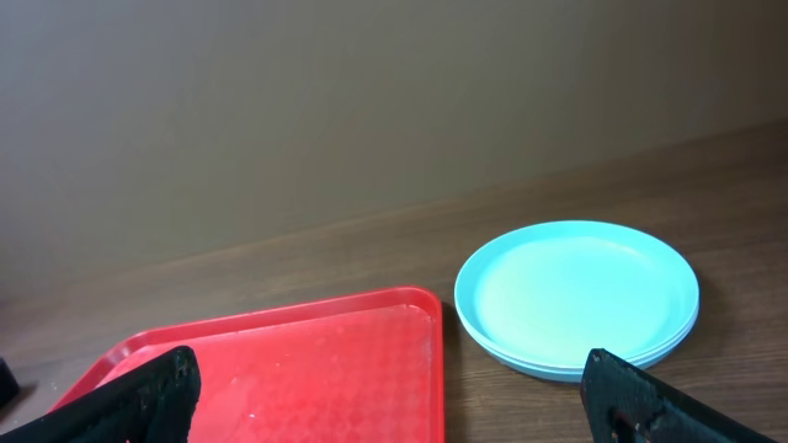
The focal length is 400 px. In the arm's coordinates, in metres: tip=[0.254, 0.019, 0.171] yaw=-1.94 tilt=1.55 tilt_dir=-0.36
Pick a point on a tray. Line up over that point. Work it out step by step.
Tray: pixel (321, 369)
Spot straight below the gripper: below the picture
Offset right in the picture ≈ -0.122 m
Offset up in the picture ≈ 0.203 m
Picture right, in the arm's axes = (cos(yaw), sin(yaw)) = (cos(-1.94), sin(-1.94)) = (-0.361, -0.933)
Picture up, in the arm's axes = (-sin(yaw), cos(yaw)) = (0.933, -0.361)
Move = offset right × picture right + offset up × picture up = -0.122 × (-0.361, -0.933) + 0.203 × (0.933, -0.361) = (0.233, 0.041) m
Target = tip + move = (0.254, 0.019) + (0.233, 0.041) = (0.487, 0.060) m
Length of the move = √(0.233² + 0.041²) = 0.237 m
Lined up before moving (within 0.02 m)? 0.237 ≥ 0.02, so no
